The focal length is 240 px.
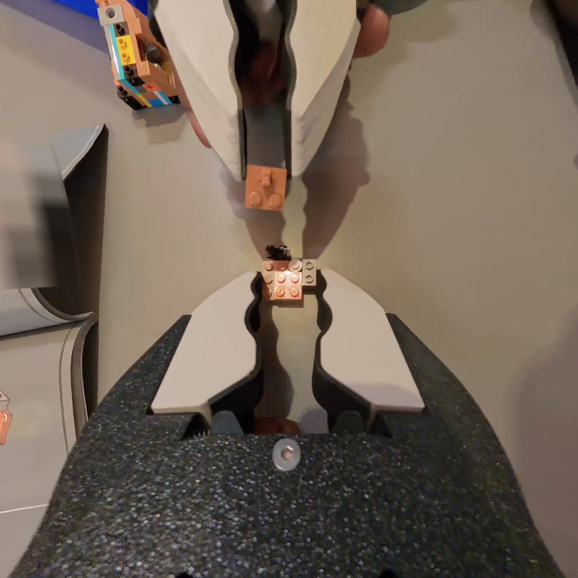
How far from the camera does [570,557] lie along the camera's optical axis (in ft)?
0.359

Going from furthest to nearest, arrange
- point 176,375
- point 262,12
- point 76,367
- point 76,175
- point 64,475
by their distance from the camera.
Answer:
point 76,175, point 76,367, point 262,12, point 176,375, point 64,475

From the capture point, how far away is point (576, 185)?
152 mm

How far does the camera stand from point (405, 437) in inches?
2.20

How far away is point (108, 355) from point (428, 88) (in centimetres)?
28.8

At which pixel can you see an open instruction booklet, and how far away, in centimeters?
[47, 344], 13.8 centimeters

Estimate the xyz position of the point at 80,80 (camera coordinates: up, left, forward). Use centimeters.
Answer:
(18.0, 18.0, 21.0)

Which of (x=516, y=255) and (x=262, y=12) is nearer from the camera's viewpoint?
(x=262, y=12)

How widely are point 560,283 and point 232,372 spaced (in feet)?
0.614

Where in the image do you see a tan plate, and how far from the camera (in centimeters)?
(265,191), 10.0 centimeters

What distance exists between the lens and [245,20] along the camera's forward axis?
119 millimetres

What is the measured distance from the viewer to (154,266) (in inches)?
6.38

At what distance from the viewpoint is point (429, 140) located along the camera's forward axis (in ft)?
0.554

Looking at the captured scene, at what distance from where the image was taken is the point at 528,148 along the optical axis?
0.161 meters

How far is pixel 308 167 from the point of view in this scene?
0.171m

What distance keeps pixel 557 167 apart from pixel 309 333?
0.192 m

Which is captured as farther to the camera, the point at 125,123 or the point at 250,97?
the point at 125,123

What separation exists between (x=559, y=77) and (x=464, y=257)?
0.518ft

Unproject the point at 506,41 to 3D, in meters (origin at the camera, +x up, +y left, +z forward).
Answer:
(0.187, -0.165, 0.184)

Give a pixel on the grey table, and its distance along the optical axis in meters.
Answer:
(453, 219), 0.154 meters
